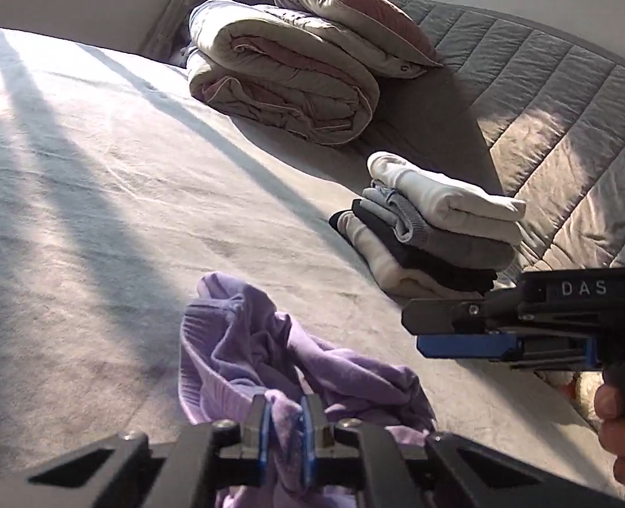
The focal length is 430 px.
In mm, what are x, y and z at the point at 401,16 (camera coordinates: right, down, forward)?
(260, -684, 1076)

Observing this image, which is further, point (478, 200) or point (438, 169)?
point (438, 169)

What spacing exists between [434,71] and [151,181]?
3.430 feet

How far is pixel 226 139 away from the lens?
765 mm

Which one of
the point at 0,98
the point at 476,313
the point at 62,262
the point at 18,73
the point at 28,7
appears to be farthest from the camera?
the point at 28,7

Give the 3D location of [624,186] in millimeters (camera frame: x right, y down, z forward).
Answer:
(668, -165, 732)

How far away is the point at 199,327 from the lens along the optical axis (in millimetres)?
235

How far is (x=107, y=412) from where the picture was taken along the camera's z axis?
0.191 metres

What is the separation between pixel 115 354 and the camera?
228 millimetres

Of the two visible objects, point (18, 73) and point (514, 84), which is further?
point (514, 84)

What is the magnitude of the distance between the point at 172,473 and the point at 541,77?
1202 mm

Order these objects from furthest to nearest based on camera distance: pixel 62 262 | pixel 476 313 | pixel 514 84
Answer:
pixel 514 84, pixel 62 262, pixel 476 313

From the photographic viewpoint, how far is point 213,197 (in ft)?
1.652

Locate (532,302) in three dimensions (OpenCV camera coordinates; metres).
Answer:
(0.093, 0.018, 0.162)

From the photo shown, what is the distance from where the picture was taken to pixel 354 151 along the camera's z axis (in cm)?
123.8

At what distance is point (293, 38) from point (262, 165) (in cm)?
49.2

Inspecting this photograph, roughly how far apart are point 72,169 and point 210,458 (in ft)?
1.345

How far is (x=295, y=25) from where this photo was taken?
1.091m

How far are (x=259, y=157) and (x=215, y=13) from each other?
2.058ft

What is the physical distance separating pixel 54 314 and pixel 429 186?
16.37 inches

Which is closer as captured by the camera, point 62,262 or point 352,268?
point 62,262

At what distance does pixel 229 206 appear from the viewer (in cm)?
49.9

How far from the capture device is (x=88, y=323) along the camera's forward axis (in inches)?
9.28
